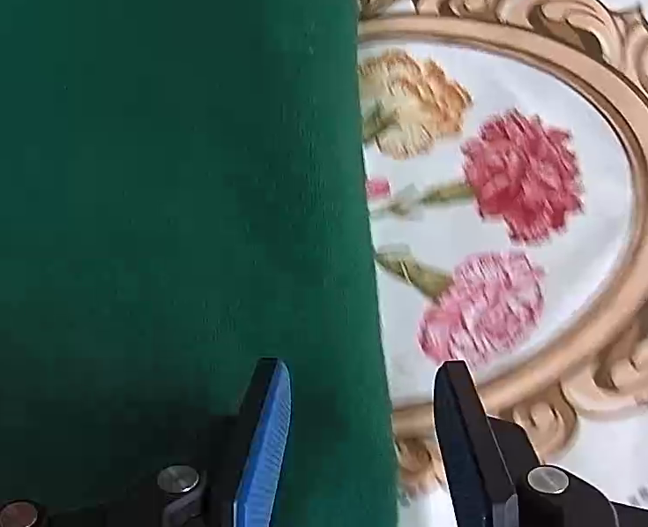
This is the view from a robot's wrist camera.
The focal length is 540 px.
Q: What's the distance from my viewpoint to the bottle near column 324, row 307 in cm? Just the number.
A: not in view
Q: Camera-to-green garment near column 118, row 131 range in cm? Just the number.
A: 12.4
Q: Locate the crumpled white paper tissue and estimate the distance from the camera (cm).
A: can't see any crumpled white paper tissue
